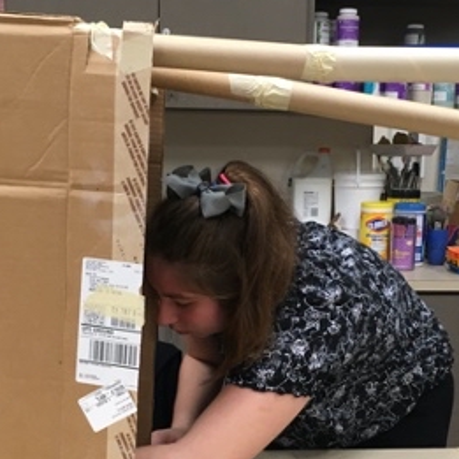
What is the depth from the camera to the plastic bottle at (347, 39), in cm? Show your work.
Opposite edges: (348, 7), (347, 90)
Physical size across the view ~ 28.8 cm
Size in pixels = sqrt((348 - 347)**2 + (90 - 7)**2) = 83 px
Focal length ~ 810 px
Depth = focal length * physical size / size in pixels = 810 * 28.8 / 83 = 281.1 cm
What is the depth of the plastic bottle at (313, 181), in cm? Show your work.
Opposite edges: (321, 147), (321, 224)
Physical size across the view ~ 27.5 cm
Size in pixels = 224 - 147 = 77 px
Depth = focal length * physical size / size in pixels = 810 * 27.5 / 77 = 289.3 cm
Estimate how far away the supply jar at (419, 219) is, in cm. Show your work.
Opposite edges: (410, 199), (405, 270)
Physical size across the view ~ 24.3 cm
Size in pixels = sqrt((410 - 405)**2 + (270 - 199)**2) = 71 px
Depth = focal length * physical size / size in pixels = 810 * 24.3 / 71 = 277.2 cm
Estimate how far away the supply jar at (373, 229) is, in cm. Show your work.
Opposite edges: (386, 200), (381, 258)
Physical size across the view ~ 20.1 cm
Size in pixels = sqrt((386 - 381)**2 + (258 - 200)**2) = 58 px
Depth = focal length * physical size / size in pixels = 810 * 20.1 / 58 = 280.7 cm
